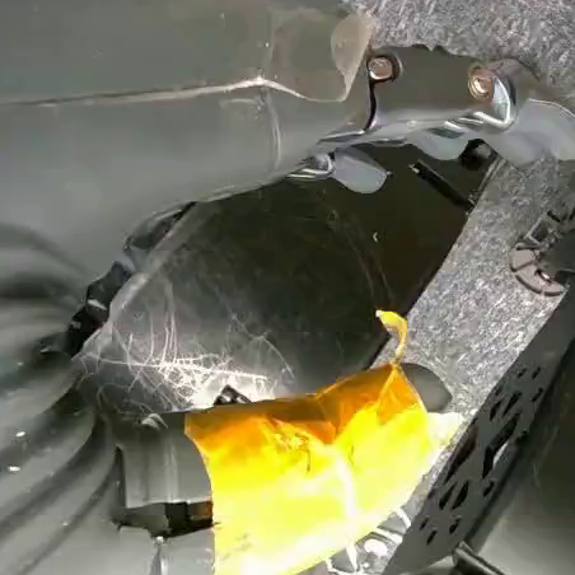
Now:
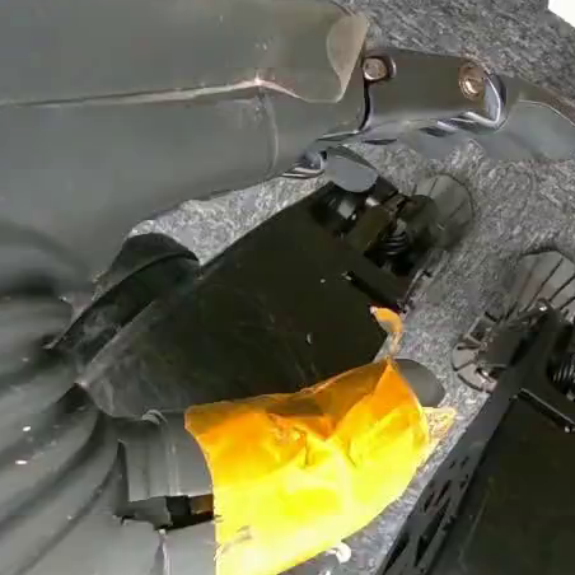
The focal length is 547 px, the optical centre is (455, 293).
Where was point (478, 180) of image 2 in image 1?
[548, 64]
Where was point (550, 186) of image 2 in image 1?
out of view
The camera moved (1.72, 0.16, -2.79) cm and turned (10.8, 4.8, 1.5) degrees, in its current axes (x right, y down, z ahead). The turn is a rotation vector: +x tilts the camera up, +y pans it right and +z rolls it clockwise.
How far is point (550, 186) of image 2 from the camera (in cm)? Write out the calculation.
Same point in image 1: out of view, so can't triangulate
Estimated depth ≈ 67.1 cm
